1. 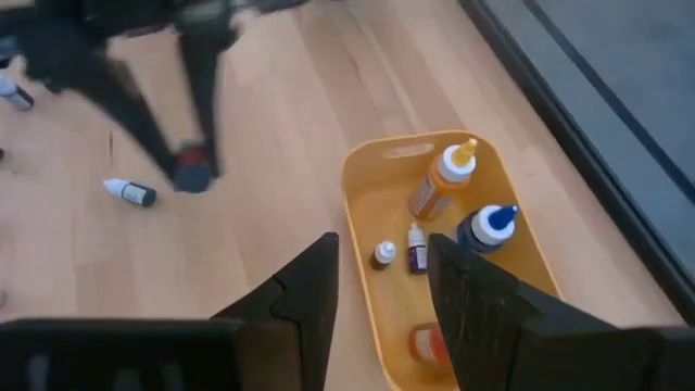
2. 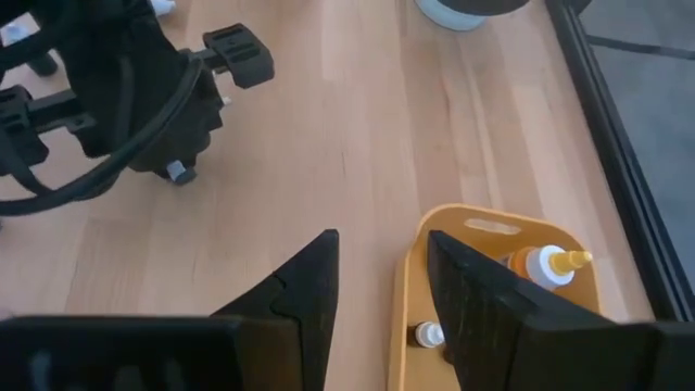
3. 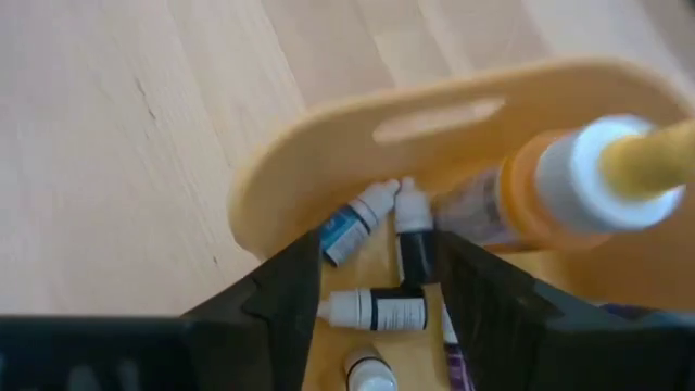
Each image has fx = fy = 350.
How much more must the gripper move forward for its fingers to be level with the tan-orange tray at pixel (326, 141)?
12 mm
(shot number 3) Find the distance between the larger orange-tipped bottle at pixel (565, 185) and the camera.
85 mm
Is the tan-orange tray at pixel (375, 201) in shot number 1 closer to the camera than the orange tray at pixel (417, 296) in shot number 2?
Nope
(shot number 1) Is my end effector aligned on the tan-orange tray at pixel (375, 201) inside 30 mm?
Nope
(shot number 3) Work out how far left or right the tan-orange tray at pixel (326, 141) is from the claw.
Left 17 mm
